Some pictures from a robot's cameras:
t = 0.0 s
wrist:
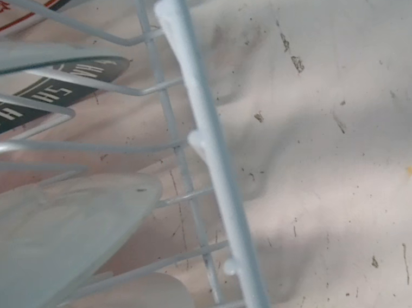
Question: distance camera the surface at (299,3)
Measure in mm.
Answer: 186

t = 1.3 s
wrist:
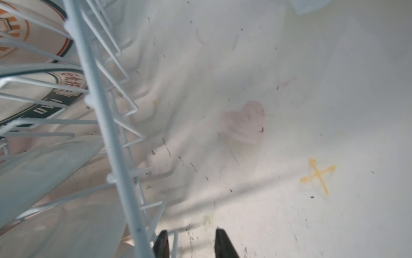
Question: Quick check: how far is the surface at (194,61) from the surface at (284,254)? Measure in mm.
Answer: 171

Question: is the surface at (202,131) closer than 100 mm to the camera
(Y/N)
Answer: N.

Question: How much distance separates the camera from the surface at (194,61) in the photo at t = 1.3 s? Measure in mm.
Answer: 172

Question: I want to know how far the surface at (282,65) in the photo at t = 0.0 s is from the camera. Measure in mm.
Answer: 189

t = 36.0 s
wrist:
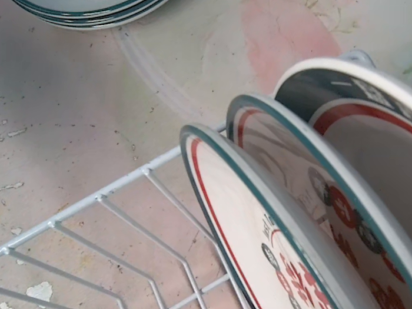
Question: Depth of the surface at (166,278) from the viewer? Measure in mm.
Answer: 317

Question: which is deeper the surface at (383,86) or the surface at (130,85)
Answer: surface at (130,85)

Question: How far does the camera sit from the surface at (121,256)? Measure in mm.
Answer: 335

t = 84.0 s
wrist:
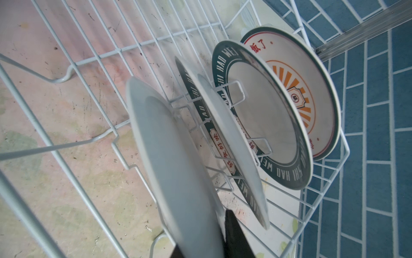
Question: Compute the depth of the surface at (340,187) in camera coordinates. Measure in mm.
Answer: 348

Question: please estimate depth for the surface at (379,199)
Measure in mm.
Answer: 288

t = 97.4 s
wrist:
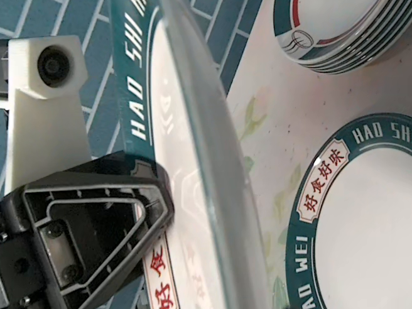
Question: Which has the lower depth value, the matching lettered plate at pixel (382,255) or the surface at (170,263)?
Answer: surface at (170,263)

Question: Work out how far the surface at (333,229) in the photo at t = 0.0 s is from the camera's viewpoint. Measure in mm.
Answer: 173

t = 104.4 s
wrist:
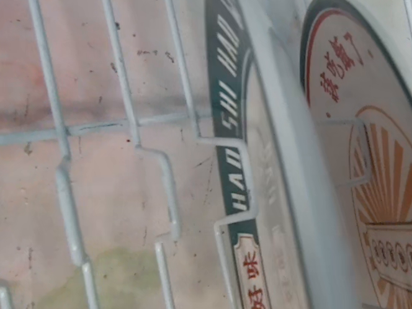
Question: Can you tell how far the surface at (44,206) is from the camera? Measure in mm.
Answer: 216

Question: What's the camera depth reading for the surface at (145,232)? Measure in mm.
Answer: 223

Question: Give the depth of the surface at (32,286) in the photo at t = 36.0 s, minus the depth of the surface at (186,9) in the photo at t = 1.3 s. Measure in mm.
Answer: 173

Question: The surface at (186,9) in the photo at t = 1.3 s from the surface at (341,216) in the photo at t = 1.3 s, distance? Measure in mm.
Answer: 207

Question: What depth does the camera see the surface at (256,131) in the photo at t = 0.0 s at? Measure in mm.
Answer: 194

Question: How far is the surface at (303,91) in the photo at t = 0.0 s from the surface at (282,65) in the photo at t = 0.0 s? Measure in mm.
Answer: 17

